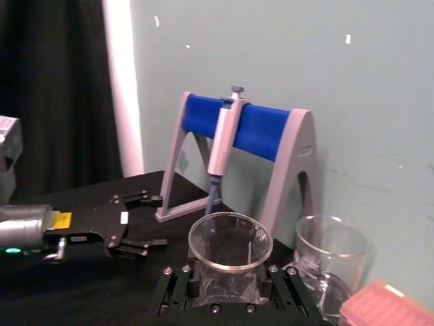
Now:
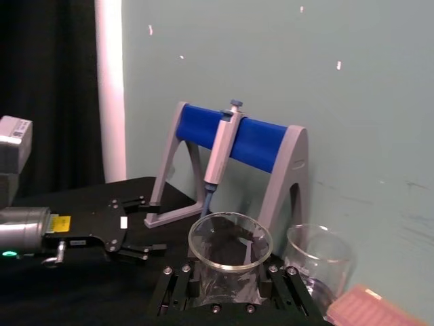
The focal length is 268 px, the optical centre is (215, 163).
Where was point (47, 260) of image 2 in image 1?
[47, 256]
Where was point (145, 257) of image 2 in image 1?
[144, 253]
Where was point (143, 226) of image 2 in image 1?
[154, 220]
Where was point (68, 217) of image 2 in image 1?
[69, 214]
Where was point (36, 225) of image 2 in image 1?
[37, 222]
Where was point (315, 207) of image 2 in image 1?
[328, 196]
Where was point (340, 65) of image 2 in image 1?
[349, 39]
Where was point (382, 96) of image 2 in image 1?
[397, 69]
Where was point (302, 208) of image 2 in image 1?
[313, 198]
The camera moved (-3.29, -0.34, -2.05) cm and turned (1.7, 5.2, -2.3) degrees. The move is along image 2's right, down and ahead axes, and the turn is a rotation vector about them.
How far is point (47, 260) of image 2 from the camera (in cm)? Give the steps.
Same point in image 1: (47, 256)
Lens distortion: small
Corrected for the turn = (47, 256) rotated by (-1.7, -5.2, 2.3) degrees = (5, 264)
Shift in x = 5 − 47 = -42 px
Pixels from centre = 5 − 215 = -210 px
Depth = (focal length × move right − pixels from centre × move ahead) / shift = (268 × (-3.29) − (-210) × (-2.05)) / (-42) = (-881.72 − 430.5) / (-42) = -1312.22 / (-42) = 31.2 cm
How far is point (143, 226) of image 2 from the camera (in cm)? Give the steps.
Same point in image 1: (154, 220)
Lens distortion: small
Corrected for the turn = (154, 220) rotated by (-1.7, -5.2, 2.3) degrees = (125, 227)
Shift in x = 125 − 143 = -18 px
Pixels from centre = 125 − 215 = -90 px
Depth = (focal length × move right − pixels from centre × move ahead) / shift = (268 × (-3.29) − (-90) × (-2.05)) / (-18) = (-881.72 − 184.5) / (-18) = -1066.22 / (-18) = 59.2 cm
